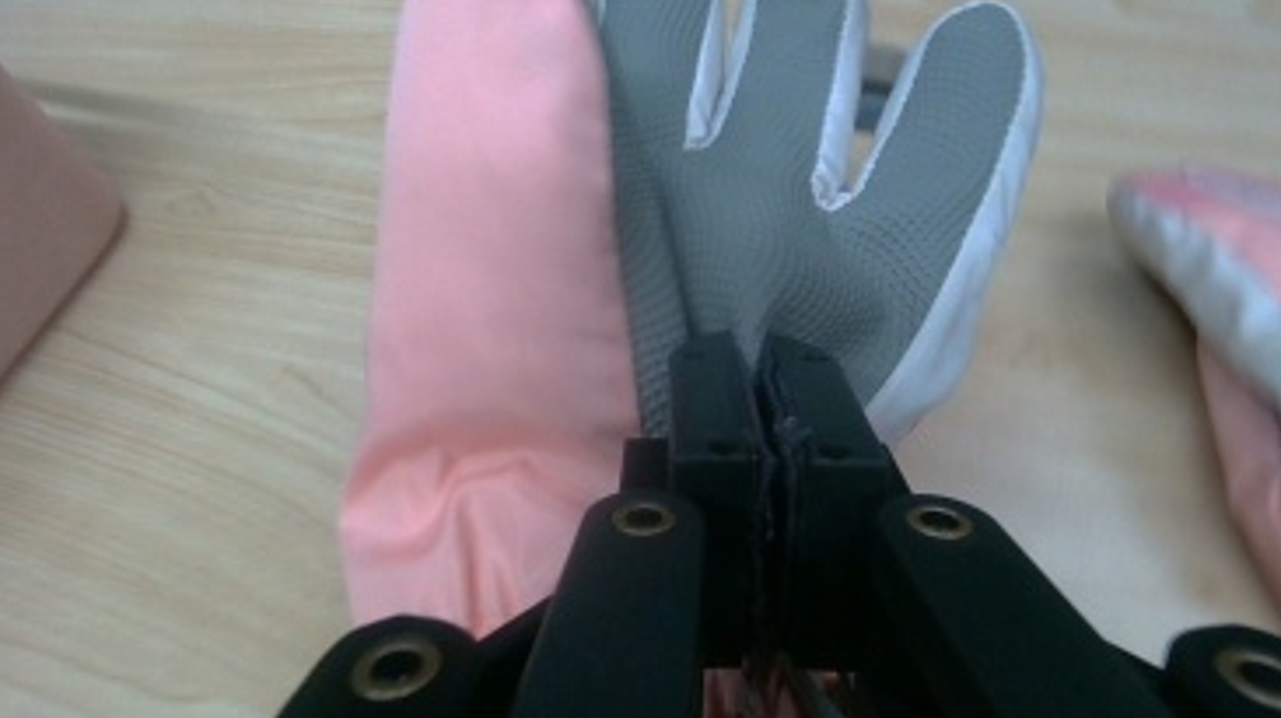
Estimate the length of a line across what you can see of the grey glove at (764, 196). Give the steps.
Real span ≈ 6.7 cm
Edges: (621, 196), (1020, 196)
Span in the image = 1020 − 621 = 399 px
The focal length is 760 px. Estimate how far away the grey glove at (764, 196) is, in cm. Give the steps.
Depth = focal length × real span ÷ span in the image = 760 × 6.7 ÷ 399 = 12.8 cm
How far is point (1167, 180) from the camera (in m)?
0.209
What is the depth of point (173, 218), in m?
0.288
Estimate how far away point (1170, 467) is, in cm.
20.2
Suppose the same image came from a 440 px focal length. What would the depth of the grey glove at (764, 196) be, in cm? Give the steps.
Depth = focal length × real span ÷ span in the image = 440 × 6.7 ÷ 399 = 7.4 cm
